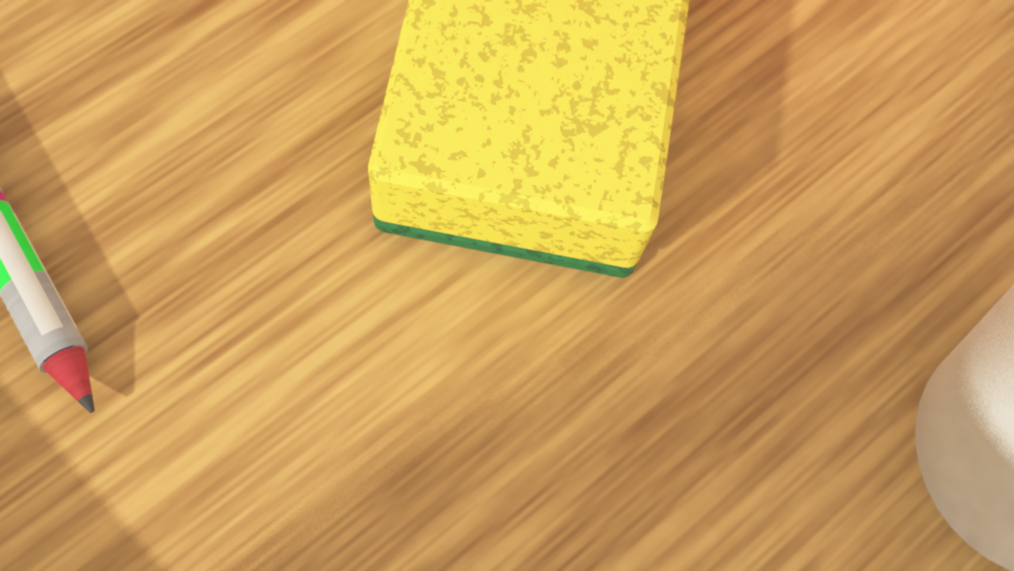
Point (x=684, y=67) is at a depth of twenty-nine centimetres.
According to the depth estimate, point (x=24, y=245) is twenty-five centimetres from the camera.
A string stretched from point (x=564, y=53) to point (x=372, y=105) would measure five centimetres.
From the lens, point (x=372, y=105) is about twenty-eight centimetres away.
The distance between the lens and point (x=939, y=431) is twenty-five centimetres.
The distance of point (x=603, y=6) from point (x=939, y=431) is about twelve centimetres.
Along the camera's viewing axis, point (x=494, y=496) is twenty-five centimetres out.
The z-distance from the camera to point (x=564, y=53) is twenty-five centimetres.
